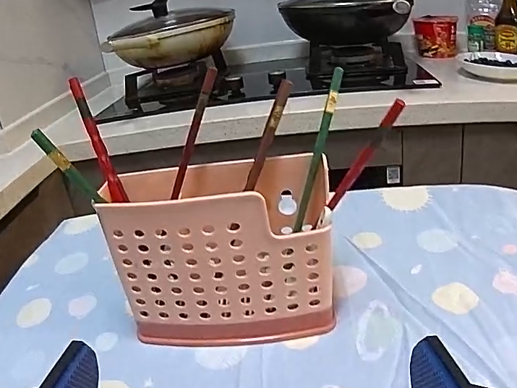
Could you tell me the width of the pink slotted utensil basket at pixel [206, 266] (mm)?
Best guess: 178 mm.

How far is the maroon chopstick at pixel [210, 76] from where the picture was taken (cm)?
About 34.3 cm from the camera.

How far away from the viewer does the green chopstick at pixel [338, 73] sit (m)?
I'd say 0.346 m.

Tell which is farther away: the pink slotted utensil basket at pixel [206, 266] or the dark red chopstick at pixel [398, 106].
Probably the pink slotted utensil basket.

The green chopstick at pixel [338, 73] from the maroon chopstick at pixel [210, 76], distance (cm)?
It's about 10.4 cm.

